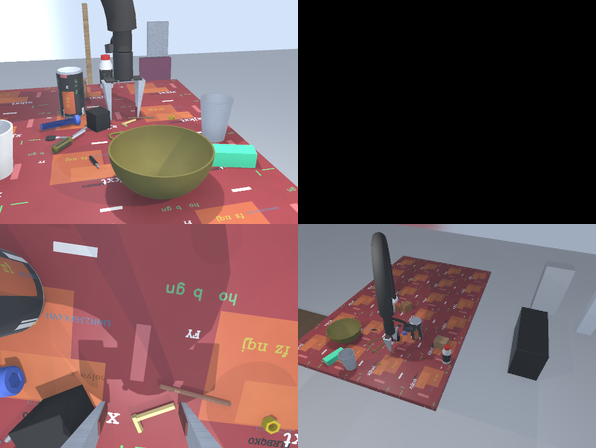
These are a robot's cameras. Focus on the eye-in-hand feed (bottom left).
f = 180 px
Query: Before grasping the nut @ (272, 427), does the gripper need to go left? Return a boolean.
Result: False
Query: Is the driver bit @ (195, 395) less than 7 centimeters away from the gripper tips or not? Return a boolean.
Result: True
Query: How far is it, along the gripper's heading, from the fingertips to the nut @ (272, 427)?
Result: Something like 0.3 inches.
